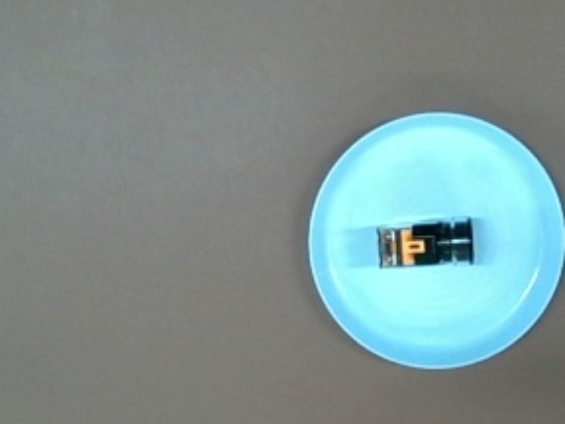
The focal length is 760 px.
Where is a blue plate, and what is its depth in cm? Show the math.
Pixel: (430, 165)
Edge pixels: (437, 112), (437, 368)
Span in the image = 368 - 112 = 256 px
Actual span ≈ 18.7 cm
Distance = focal length · actual span / span in the image = 760 · 18.7 / 256 = 55.5 cm
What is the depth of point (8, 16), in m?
0.541
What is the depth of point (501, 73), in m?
0.552
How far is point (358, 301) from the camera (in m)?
0.573
